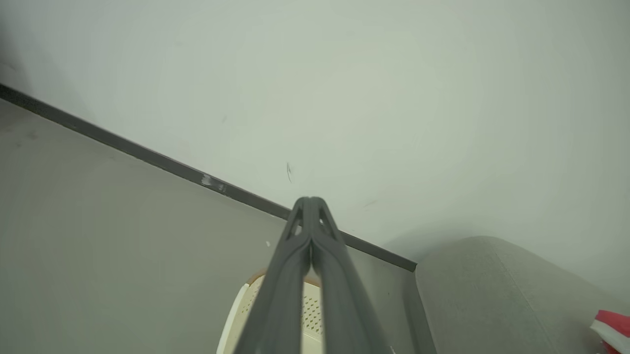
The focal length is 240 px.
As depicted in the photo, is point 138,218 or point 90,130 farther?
point 90,130

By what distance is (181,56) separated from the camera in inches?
19.34

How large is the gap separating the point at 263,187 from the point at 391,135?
0.358m

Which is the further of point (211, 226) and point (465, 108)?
point (211, 226)

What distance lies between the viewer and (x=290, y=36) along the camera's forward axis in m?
0.454

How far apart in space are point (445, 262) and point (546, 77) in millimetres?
453

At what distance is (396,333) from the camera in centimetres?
59.4

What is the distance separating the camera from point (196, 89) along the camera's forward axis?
526 mm

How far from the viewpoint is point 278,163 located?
61.5 cm

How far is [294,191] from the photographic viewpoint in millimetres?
657

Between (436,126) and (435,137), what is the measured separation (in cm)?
2.6

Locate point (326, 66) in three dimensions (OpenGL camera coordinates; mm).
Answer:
(24, 206, -478)

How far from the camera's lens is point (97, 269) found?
40.3cm

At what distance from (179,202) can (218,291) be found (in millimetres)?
245

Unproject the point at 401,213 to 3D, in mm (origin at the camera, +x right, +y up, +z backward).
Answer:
(244, -126, -669)

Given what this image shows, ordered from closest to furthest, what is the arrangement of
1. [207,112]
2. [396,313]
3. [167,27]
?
[167,27] → [207,112] → [396,313]

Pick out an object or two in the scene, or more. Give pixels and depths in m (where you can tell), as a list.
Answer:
- basket [241, 315]
- seat [492, 294]: 0.453 m
- clothing [613, 325]

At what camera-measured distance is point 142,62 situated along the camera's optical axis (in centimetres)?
50.4
